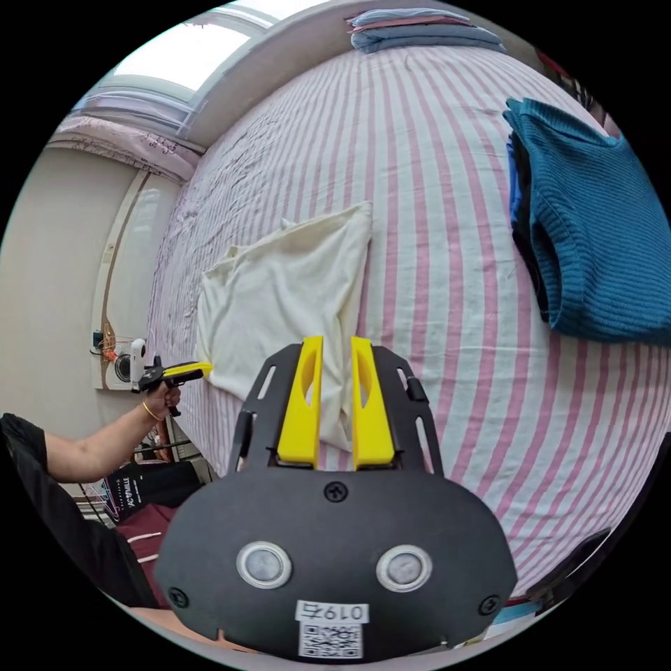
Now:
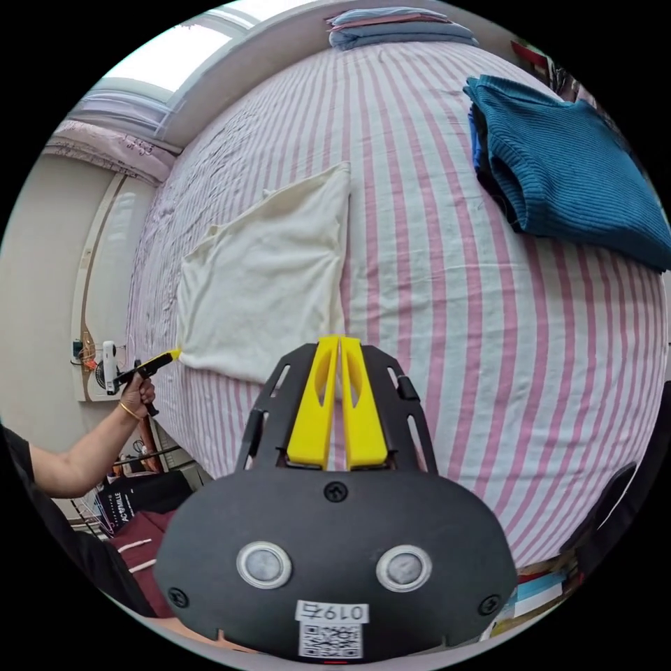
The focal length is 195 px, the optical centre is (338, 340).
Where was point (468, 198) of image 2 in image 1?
[499, 262]
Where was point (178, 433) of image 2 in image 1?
[193, 434]
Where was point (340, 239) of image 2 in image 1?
[354, 296]
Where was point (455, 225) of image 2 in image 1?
[480, 296]
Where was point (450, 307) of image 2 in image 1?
[458, 389]
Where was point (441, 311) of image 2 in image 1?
[449, 390]
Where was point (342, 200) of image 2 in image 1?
[360, 251]
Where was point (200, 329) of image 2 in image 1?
[219, 350]
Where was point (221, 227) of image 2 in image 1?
[241, 250]
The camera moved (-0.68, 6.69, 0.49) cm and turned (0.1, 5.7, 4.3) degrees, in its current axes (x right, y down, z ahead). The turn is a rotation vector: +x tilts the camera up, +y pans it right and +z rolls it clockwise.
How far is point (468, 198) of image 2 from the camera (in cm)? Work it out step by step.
In image 1: (499, 262)
Lens distortion: too large to triangulate
Depth by eye ≈ 14.6 cm
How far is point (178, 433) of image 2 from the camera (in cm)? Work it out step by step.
In image 1: (193, 434)
Lens distortion: too large to triangulate
Depth by eye ≈ 49.2 cm
